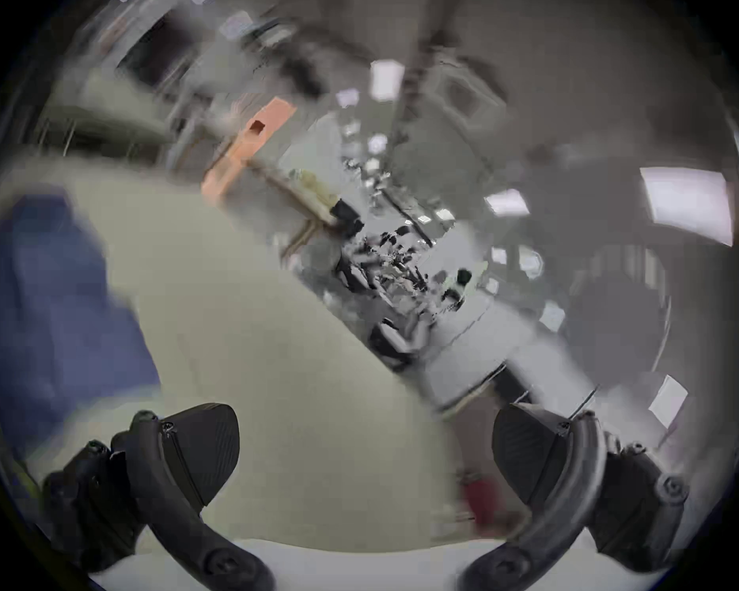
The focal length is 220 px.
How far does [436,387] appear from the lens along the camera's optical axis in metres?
2.97

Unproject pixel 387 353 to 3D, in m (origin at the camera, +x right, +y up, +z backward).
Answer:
(0.217, -0.682, -2.583)

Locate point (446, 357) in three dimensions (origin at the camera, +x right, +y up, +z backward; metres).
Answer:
(1.214, -0.987, -3.351)

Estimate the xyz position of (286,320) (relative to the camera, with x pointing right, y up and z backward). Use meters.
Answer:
(-0.262, -0.078, -0.680)

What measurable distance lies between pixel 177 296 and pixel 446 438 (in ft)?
4.62

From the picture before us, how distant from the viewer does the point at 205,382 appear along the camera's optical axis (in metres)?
0.29

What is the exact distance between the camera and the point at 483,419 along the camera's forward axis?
1053 mm

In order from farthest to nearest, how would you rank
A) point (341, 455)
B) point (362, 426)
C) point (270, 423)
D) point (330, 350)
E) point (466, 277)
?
point (466, 277) > point (330, 350) > point (362, 426) > point (341, 455) > point (270, 423)

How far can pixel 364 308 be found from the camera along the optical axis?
3779 millimetres

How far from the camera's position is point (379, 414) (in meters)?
0.78

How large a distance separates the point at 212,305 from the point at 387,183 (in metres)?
7.98

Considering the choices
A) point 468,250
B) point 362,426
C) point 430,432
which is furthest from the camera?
point 468,250

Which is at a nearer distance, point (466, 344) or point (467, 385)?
point (467, 385)

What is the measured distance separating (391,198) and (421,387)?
634.2 centimetres

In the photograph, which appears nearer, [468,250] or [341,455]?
[341,455]

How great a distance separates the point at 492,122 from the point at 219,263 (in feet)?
11.26

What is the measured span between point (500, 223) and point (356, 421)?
6.88 meters

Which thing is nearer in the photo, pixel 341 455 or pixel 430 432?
pixel 341 455

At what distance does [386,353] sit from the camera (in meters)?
2.58

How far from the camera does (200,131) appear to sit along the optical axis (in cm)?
136.9

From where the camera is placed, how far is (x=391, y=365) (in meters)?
2.61

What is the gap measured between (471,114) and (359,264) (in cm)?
307.3

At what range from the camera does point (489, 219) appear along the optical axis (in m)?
5.75
